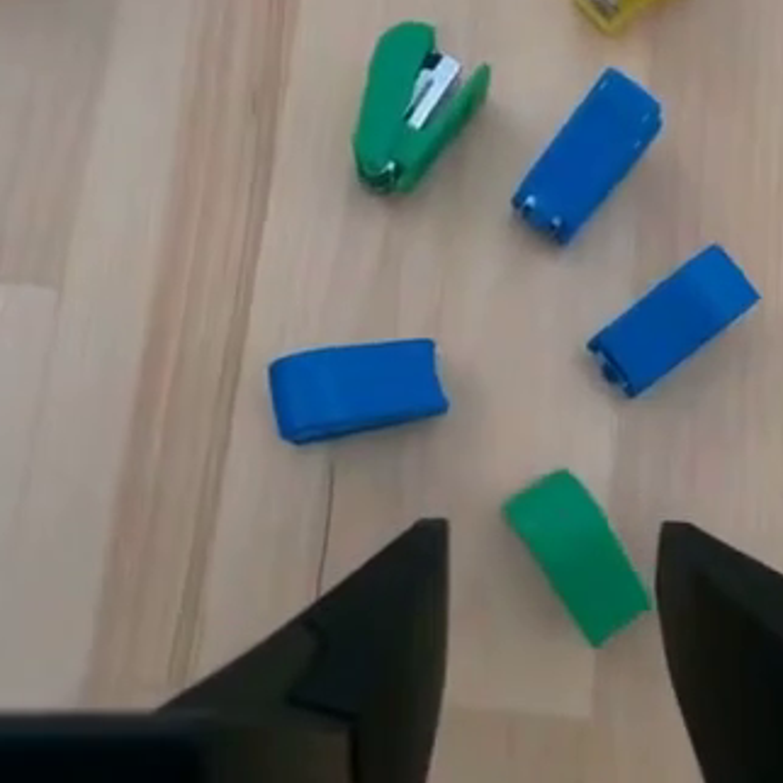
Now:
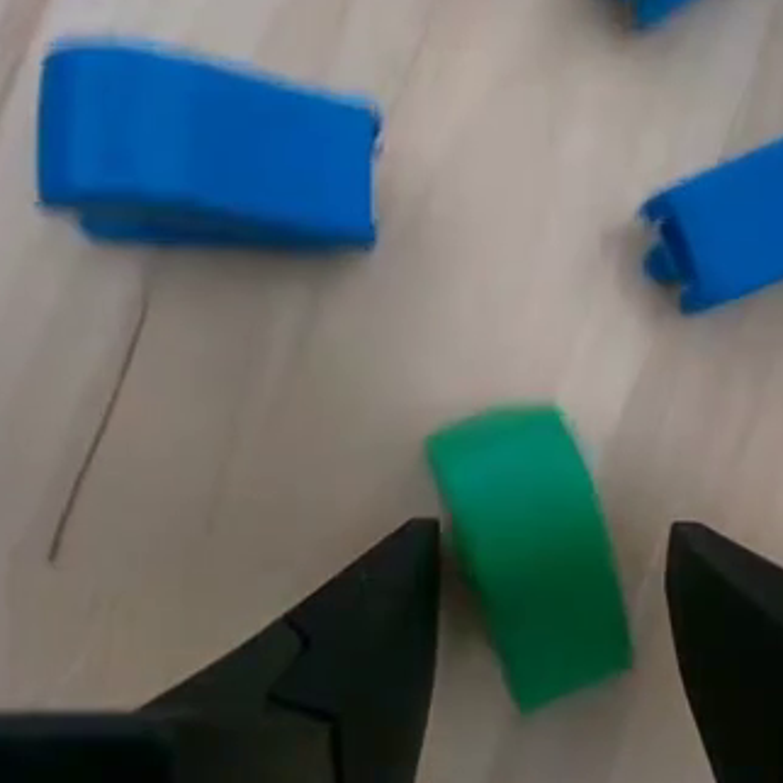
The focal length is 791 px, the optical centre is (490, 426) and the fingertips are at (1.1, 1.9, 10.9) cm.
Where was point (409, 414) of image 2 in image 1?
[488, 495]
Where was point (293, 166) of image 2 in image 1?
[398, 383]
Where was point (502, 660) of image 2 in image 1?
[575, 619]
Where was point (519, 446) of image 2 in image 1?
[552, 496]
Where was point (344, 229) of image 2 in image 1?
[431, 406]
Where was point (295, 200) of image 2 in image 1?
[404, 399]
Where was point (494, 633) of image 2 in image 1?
[565, 601]
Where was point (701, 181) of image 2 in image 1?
[614, 325]
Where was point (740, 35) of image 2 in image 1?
[622, 230]
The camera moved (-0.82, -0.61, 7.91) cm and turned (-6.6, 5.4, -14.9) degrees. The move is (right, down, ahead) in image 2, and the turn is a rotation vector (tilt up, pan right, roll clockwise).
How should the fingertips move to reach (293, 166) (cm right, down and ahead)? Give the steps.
Match in image 1: (398, 383)
Lens distortion: small
Without the rotation = (398, 383) rotated by (6.6, -5.4, 14.9) degrees = (347, 257)
Disparity in y = 257 - 166 = 91 px
Pixels from centre = 257 - 426 = -169 px
Depth = (focal length * move down - pixels from centre * move ahead) / disparity = (791 * (-0.61) - (-169) * 7.91) / 91 = (-482.51 - (-1336.79)) / 91 = 854.28 / 91 = 9.4 cm
Right of the camera = (x - centre x) * depth / focal length = (293 - 490) * 9.4 / 791 = -2.3 cm
Down from the camera = (y - centre y) * depth / focal length = (166 - 426) * 9.4 / 791 = -3.1 cm
From the fingertips = (right, down, depth) - fingertips = (-2.3, -3.1, 9.4) - (1.1, 1.9, 10.9) = (-3.4, -5.0, -1.5) cm
Would closing now pinch that exact spot? no
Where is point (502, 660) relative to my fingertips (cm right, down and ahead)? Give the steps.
Match in image 1: (575, 619)
Lens distortion: small
Without the rotation = (575, 619) rotated by (6.6, -5.4, 14.9) degrees = (460, 531)
Disparity in y = 531 - 660 = -129 px
Pixels from centre = 531 - 426 = 105 px
Depth = (focal length * move down - pixels from centre * move ahead) / disparity = (791 * (-0.61) - 105 * 7.91) / (-129) = (-482.51 - 830.55) / (-129) = -1313.06 / (-129) = 10.2 cm
Right of the camera = (x - centre x) * depth / focal length = (502 - 490) * 10.2 / 791 = 0.2 cm
Down from the camera = (y - centre y) * depth / focal length = (660 - 426) * 10.2 / 791 = 3.0 cm
From the fingertips = (right, down, depth) - fingertips = (0.2, 3.0, 10.2) - (1.1, 1.9, 10.9) = (-0.9, 1.1, -0.7) cm
Would closing now pinch that exact spot? yes
